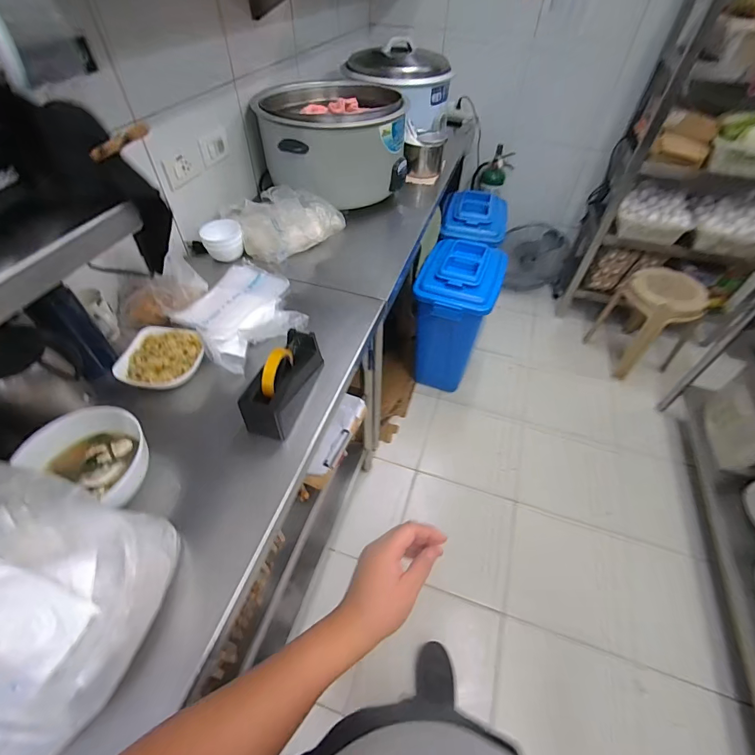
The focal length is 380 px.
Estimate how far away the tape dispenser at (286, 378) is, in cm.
72.0
